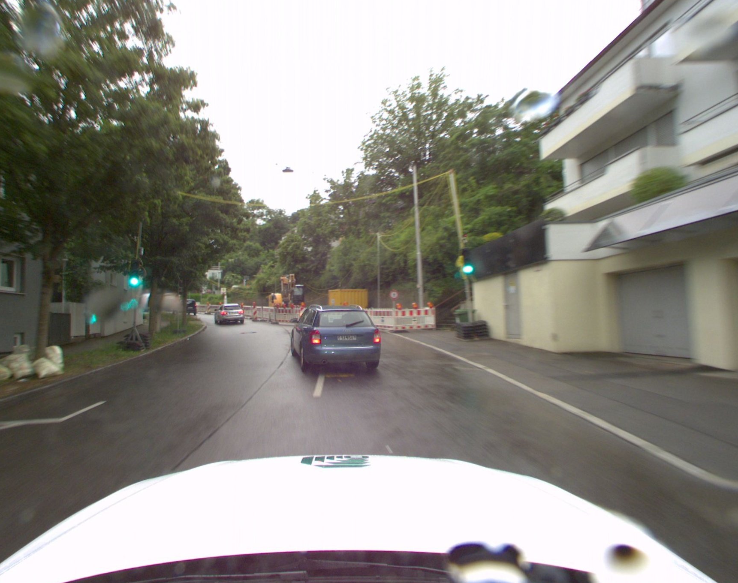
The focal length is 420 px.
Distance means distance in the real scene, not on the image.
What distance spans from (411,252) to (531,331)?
1160 cm

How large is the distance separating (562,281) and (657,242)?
7.42 ft

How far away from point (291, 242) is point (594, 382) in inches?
1663

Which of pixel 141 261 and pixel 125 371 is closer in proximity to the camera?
pixel 125 371

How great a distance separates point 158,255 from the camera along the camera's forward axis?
1730 centimetres

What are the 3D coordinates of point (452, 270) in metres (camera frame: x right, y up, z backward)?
(4.23, 1.08, -22.49)

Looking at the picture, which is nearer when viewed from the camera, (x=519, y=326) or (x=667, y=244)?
(x=667, y=244)

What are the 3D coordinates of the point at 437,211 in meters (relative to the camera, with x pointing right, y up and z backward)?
(4.07, 4.93, -26.47)

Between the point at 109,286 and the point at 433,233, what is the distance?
56.8 feet

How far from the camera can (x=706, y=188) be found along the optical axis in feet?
27.0

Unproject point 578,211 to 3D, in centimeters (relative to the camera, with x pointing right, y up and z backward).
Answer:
(748, 286, -1598)

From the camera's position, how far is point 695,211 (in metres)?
7.97

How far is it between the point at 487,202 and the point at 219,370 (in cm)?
1891

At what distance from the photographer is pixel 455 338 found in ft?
50.7

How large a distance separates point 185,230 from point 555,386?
13243 mm

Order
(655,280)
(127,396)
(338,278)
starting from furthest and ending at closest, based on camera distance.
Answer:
(338,278) → (655,280) → (127,396)

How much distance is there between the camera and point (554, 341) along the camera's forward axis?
11.2 metres

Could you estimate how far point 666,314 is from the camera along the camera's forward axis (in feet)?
32.6

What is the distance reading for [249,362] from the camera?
34.2ft

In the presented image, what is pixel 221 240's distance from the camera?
2266cm

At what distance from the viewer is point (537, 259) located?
39.2 feet

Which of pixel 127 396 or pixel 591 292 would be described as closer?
pixel 127 396

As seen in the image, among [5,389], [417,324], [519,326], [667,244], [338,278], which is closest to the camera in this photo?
[5,389]
